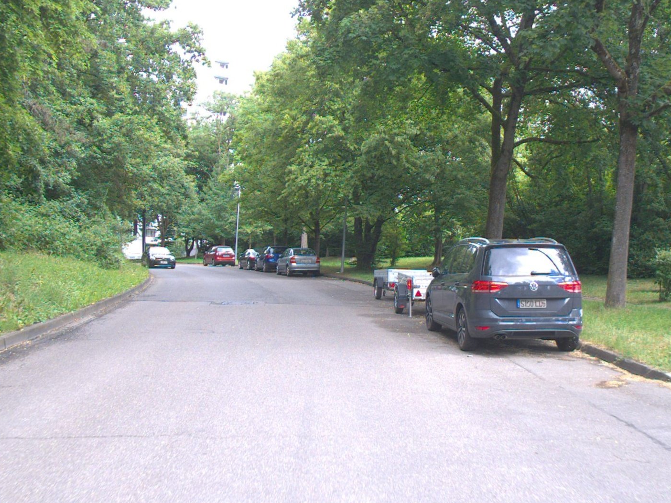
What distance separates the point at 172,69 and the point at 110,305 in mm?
20333

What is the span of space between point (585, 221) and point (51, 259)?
24.0 metres

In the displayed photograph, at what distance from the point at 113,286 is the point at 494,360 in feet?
44.5

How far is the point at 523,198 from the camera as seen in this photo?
4015 centimetres

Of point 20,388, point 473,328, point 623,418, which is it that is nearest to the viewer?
point 623,418

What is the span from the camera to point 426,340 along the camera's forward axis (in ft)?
41.0

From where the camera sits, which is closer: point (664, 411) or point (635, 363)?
point (664, 411)

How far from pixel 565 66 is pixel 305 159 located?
15.5 meters

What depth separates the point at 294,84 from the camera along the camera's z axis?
130 ft

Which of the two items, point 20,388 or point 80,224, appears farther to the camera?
point 80,224

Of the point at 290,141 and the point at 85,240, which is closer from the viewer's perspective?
the point at 85,240

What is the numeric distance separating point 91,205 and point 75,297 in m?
17.0

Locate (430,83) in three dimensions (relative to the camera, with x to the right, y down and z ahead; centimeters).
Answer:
(318, -535, 2566)

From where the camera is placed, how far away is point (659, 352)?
9704 mm

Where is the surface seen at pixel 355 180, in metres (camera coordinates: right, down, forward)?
(0.93, -3.15, 35.76)

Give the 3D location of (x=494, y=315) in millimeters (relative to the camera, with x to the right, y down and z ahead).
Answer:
(2250, 862, 10801)

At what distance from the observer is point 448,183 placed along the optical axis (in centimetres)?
3678

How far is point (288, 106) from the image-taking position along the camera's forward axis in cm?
4256

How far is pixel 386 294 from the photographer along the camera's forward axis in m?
24.5

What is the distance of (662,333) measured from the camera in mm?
11627

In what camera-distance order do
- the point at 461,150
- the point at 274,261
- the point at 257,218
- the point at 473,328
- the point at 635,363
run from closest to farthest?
the point at 635,363, the point at 473,328, the point at 461,150, the point at 274,261, the point at 257,218

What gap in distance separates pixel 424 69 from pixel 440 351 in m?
11.8

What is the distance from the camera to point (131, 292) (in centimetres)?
2215
